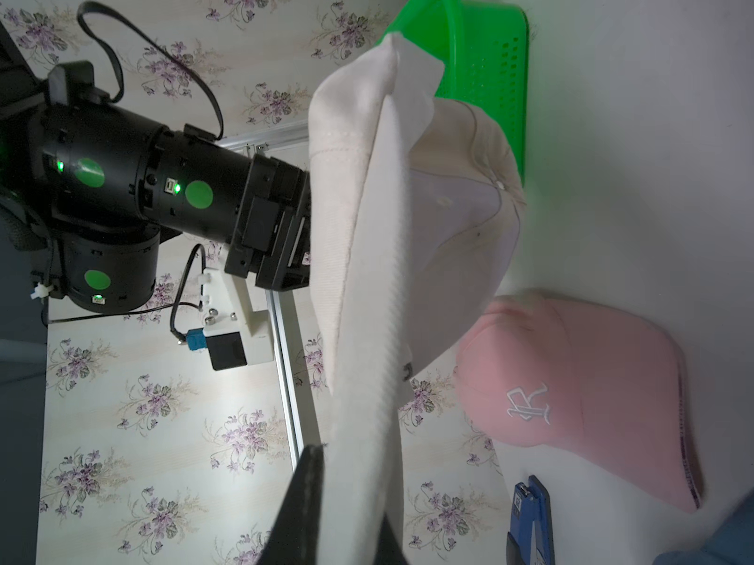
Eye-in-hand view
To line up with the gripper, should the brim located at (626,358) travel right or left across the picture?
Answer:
left
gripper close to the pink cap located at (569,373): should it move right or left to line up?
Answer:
right
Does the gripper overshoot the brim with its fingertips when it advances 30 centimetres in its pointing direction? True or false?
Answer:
True.
